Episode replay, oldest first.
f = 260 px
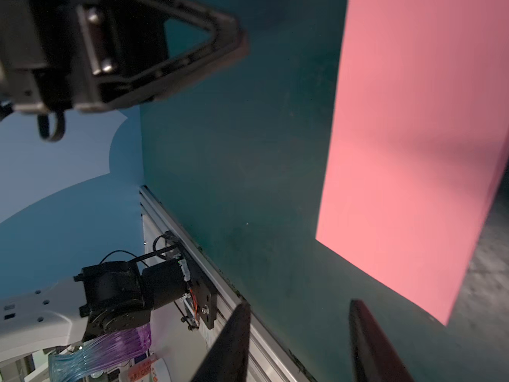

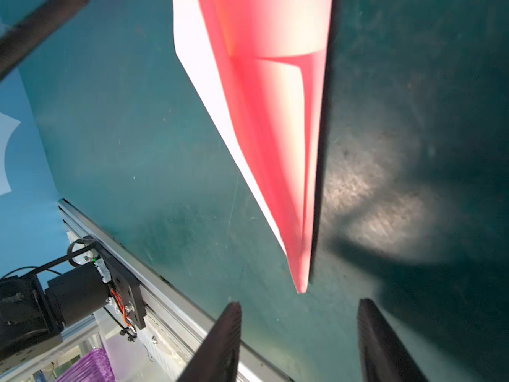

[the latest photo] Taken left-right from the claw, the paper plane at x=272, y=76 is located 0.3 inches left.
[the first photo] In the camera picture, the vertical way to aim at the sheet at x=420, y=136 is up.
